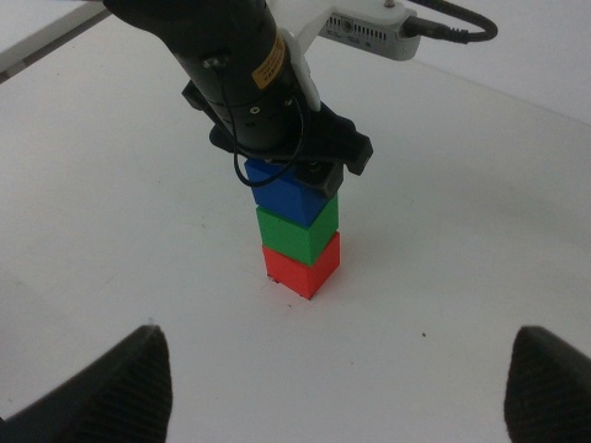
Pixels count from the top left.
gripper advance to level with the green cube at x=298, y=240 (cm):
32.4
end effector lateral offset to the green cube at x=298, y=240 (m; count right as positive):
-0.016
